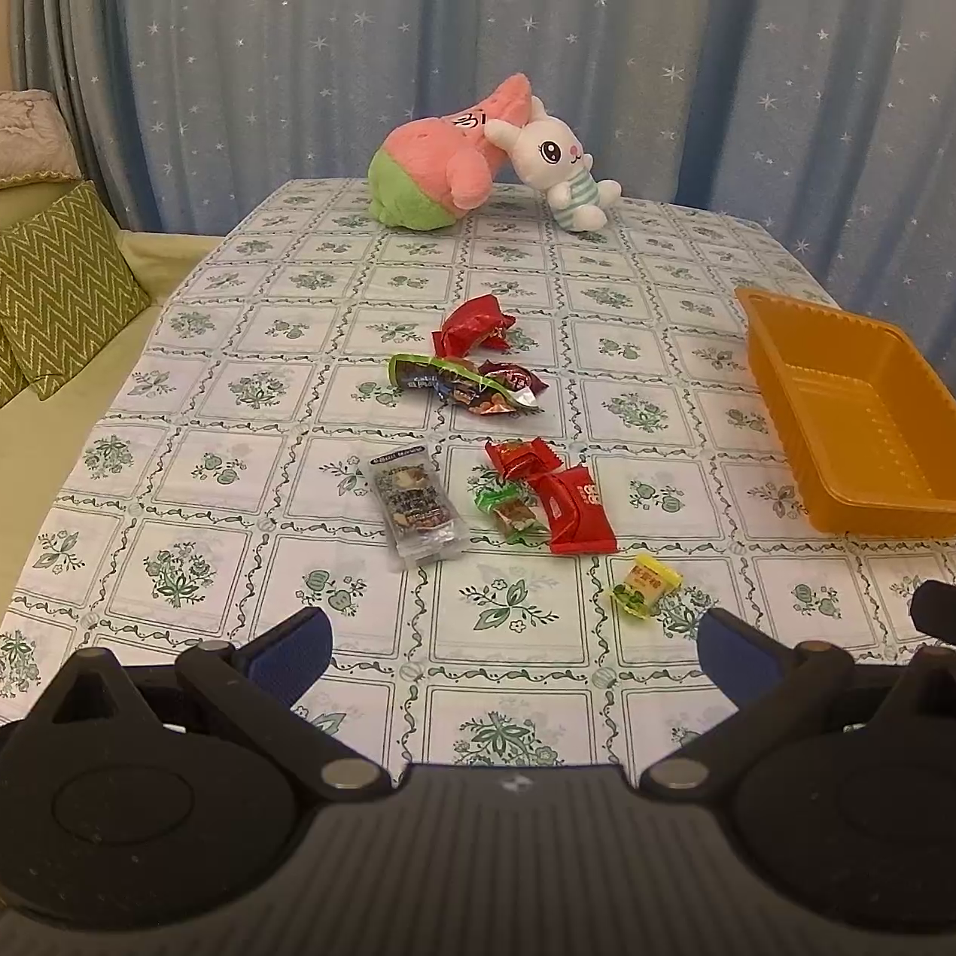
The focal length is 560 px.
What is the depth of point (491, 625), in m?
0.301
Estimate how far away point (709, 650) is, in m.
0.126
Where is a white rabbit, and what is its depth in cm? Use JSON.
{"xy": [556, 165], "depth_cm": 59.9}
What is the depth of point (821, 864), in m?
0.041
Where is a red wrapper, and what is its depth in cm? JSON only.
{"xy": [472, 326], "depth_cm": 44.5}
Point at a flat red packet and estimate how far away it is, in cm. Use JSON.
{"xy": [578, 510], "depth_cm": 33.3}
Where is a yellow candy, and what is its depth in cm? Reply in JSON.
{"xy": [646, 586], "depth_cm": 31.3}
